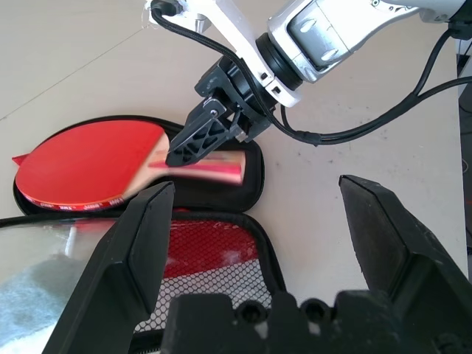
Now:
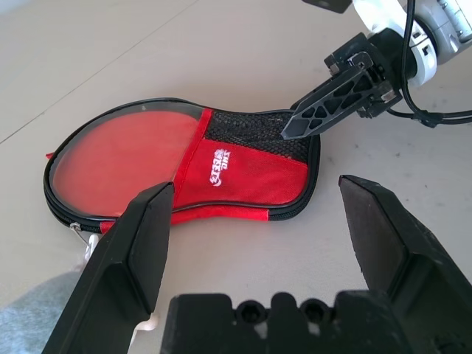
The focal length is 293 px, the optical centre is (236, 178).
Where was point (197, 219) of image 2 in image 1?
hidden
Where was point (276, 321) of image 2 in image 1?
on the gripper
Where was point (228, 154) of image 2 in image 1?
hidden
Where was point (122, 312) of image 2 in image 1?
on the gripper
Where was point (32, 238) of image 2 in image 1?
out of view
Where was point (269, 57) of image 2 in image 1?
hidden
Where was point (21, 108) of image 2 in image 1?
out of view
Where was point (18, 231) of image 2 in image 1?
out of view
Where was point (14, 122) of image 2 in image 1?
out of view
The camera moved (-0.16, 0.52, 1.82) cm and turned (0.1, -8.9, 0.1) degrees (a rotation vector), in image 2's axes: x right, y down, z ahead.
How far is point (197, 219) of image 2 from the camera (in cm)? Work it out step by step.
Same point in image 1: hidden, so can't triangulate
Depth by eye ≈ 26.0 cm
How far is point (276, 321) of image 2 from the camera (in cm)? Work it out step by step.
Same point in image 1: it moves with the camera, so can't triangulate
Depth by eye ≈ 5.8 cm
